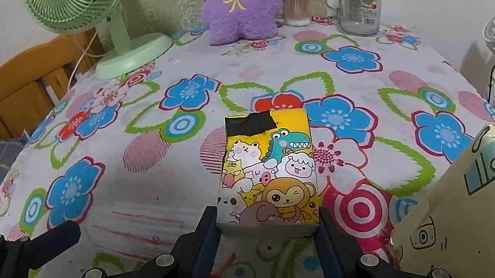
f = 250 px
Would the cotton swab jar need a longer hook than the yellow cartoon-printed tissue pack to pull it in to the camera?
Yes
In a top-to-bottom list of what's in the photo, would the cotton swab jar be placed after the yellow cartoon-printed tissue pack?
No
